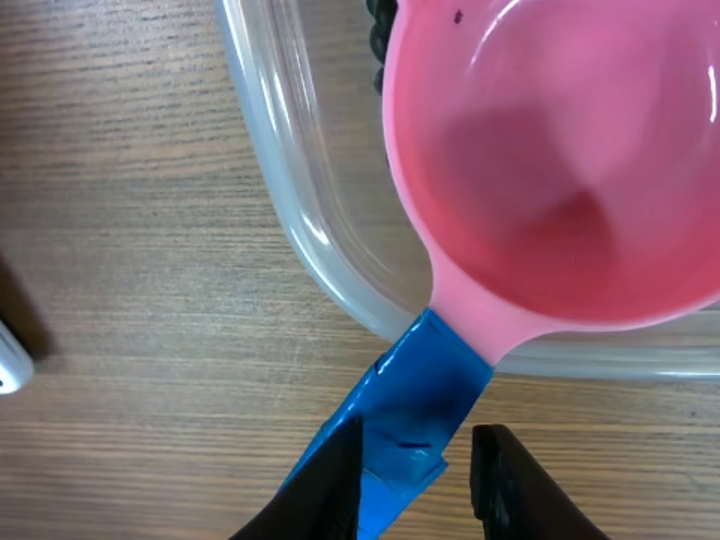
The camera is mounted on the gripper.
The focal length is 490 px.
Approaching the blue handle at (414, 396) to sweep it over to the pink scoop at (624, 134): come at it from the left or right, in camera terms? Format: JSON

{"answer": "left"}

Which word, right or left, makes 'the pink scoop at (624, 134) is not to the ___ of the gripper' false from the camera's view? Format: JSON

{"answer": "right"}

